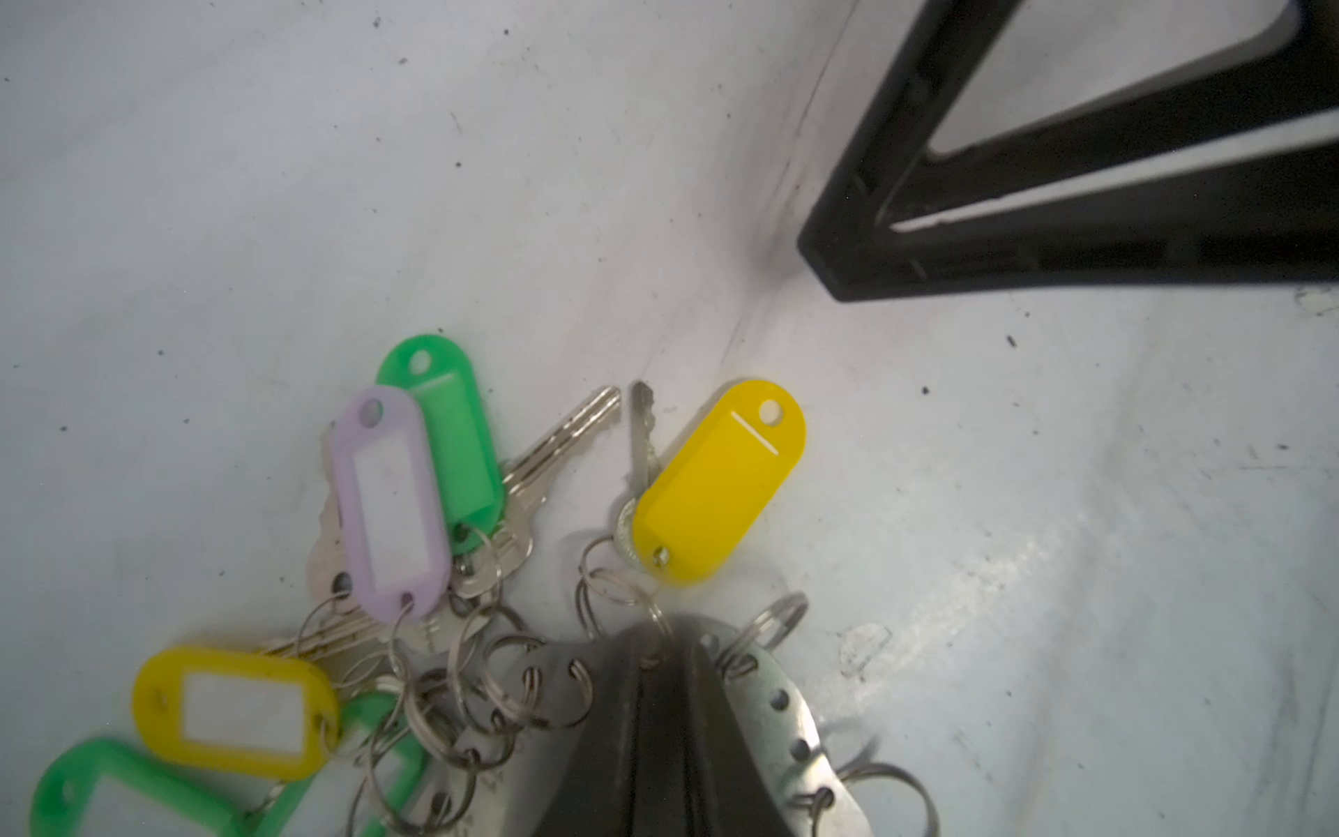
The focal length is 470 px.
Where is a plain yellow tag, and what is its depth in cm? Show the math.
Pixel: (716, 481)
Edges: (652, 568), (789, 394)
Size in pixels = √((789 − 652)² + (568 − 394)²) = 221 px
Real size ≈ 4.8 cm
Depth = focal length × real size / size in pixels = 470 × 4.8 / 221 = 10.2 cm
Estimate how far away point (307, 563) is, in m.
0.106
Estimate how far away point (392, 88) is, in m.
0.124
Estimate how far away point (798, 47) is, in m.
0.126
